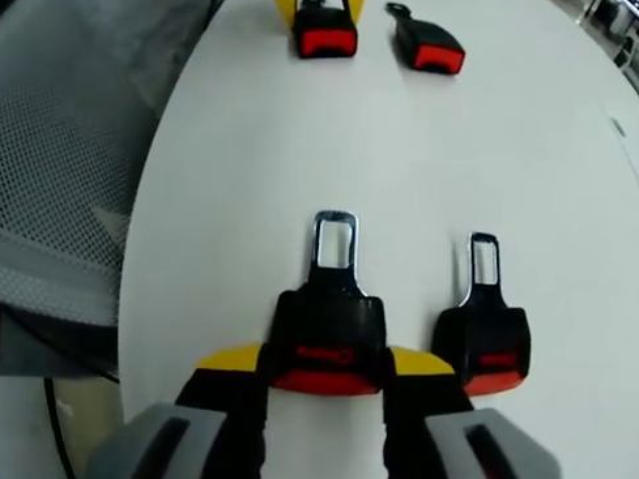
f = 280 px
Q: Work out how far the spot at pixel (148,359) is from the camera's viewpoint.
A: Roughly 12.3cm.
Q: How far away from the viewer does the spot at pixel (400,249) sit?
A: Roughly 14.5cm.
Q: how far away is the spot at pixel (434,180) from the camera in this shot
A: Roughly 16.0cm.
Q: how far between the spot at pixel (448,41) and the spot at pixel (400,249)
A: Roughly 18.7cm.
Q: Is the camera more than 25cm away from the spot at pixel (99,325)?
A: No.
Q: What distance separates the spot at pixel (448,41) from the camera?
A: Roughly 17.1cm.
